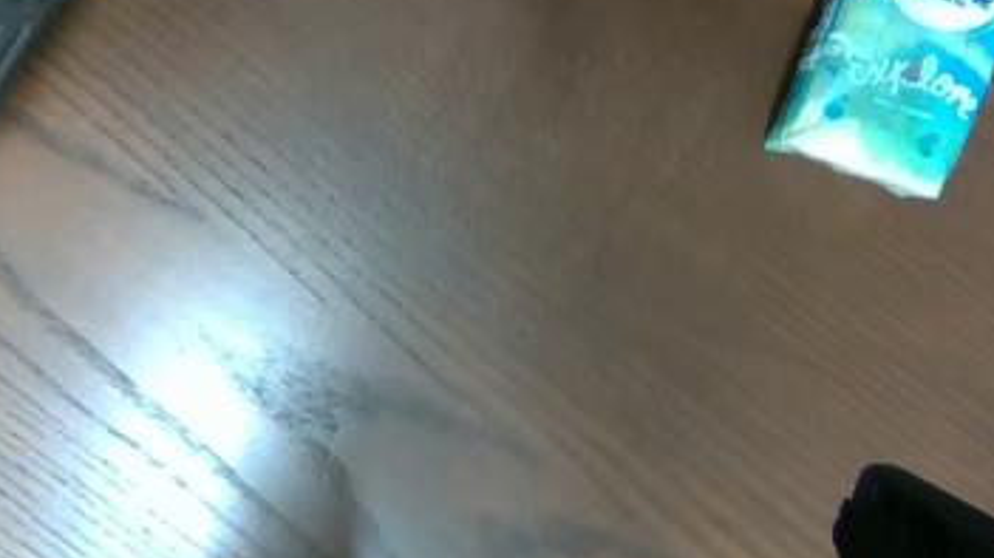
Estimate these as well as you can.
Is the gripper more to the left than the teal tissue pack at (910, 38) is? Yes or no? yes
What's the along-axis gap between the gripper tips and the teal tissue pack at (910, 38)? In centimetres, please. around 20.4 cm
